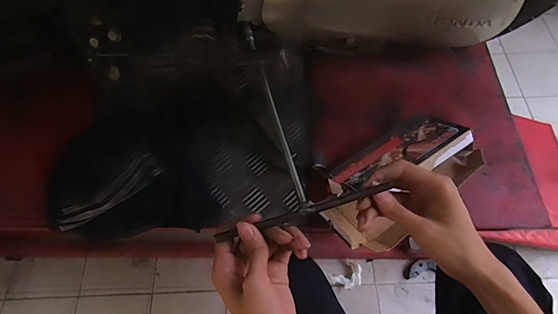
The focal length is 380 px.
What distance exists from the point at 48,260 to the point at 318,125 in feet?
2.918

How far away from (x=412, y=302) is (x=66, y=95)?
93.8cm

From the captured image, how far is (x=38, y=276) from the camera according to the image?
3.539ft

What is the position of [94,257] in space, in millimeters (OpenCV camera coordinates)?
(-526, 286, 1088)

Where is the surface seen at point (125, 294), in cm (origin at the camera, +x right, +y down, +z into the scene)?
(-41.9, 37.4, 103.8)

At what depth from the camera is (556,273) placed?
3.401 feet

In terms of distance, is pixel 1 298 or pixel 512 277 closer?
pixel 512 277

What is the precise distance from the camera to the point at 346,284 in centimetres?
102.3

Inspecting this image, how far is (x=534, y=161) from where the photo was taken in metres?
1.166

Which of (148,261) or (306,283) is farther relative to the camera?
(148,261)

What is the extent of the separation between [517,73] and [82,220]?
1.481 meters

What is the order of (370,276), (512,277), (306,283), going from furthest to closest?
(370,276) → (306,283) → (512,277)

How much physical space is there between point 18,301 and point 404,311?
1.046 m

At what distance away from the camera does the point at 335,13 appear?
47.9cm

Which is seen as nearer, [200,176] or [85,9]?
[85,9]

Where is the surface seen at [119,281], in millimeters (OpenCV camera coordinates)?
(-441, 344, 1057)

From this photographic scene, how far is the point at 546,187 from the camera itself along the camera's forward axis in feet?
3.678

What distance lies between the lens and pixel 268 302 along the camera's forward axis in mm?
320

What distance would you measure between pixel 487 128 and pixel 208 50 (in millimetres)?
568

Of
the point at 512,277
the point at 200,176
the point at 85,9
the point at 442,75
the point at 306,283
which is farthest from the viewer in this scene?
the point at 442,75

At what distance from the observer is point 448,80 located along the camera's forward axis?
76.4 cm

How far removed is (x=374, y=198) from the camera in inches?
14.29

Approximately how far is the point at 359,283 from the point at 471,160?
20.75 inches
